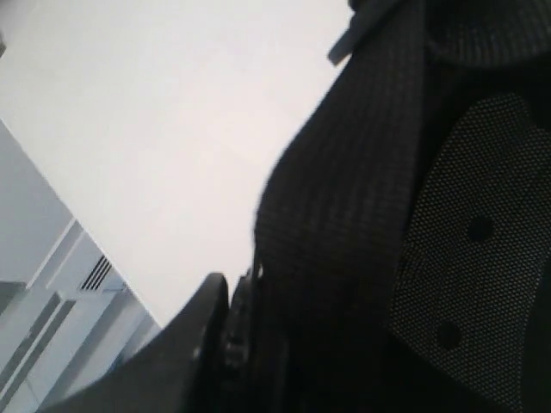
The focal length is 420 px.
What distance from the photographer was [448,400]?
62mm

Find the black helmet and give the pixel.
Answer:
(361, 216)

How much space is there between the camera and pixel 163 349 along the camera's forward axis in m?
0.078

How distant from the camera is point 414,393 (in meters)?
0.064

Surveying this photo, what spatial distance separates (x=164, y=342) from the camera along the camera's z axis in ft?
0.264

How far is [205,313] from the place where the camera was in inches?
3.59

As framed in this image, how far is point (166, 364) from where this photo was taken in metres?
0.073

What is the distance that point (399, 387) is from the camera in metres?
0.066

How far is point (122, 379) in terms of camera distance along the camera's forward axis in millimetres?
69
